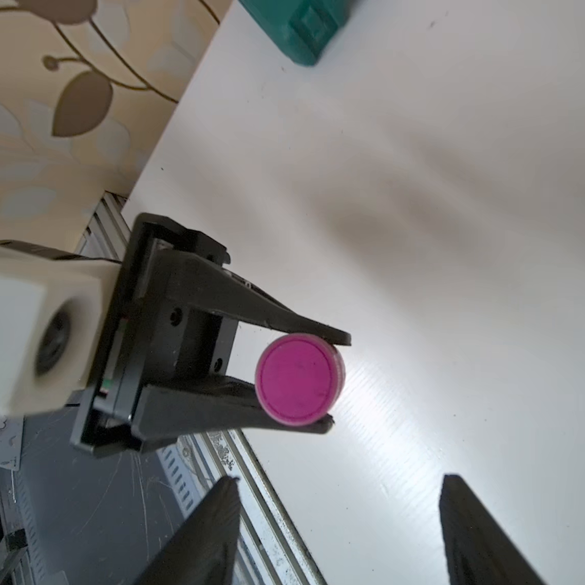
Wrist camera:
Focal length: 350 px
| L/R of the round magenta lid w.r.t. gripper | Left |
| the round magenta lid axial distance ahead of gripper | 0.061 m |
